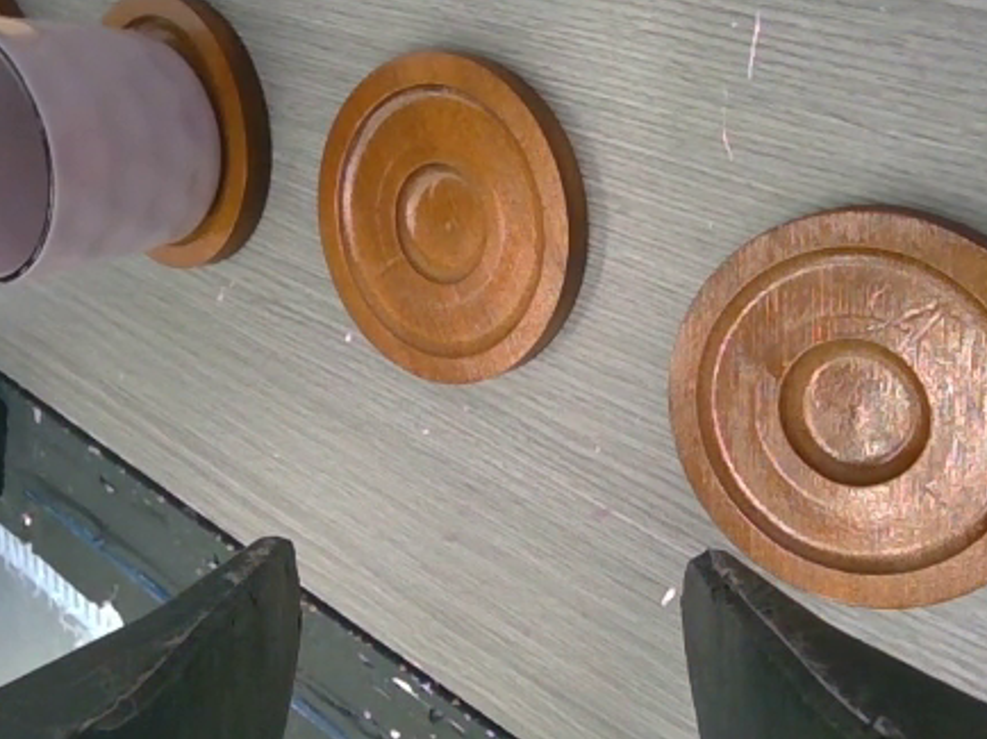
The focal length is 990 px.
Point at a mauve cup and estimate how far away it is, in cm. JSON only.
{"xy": [48, 126], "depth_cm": 31.9}
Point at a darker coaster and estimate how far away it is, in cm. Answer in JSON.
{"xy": [872, 371], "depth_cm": 26.0}
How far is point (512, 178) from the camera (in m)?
0.307
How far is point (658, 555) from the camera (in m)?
0.327
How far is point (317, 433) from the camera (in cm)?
41.4
